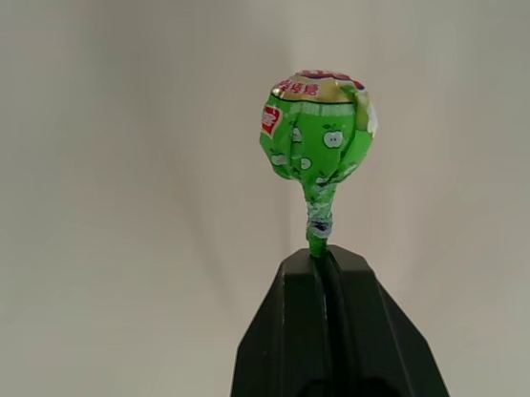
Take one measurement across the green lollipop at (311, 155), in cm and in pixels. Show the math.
Actual size ≈ 2.3 cm
Edges: (260, 132), (352, 174)
Size in the image = √((352 − 260)² + (174 − 132)²) = 101 px
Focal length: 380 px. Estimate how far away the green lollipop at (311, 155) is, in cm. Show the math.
Depth = focal length × actual size ÷ size in the image = 380 × 2.3 ÷ 101 = 8.7 cm
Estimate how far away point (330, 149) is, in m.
0.080
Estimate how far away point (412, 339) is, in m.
0.067
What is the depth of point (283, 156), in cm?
8.3
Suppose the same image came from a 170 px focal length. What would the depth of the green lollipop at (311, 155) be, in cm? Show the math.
Depth = focal length × actual size ÷ size in the image = 170 × 2.3 ÷ 101 = 3.9 cm
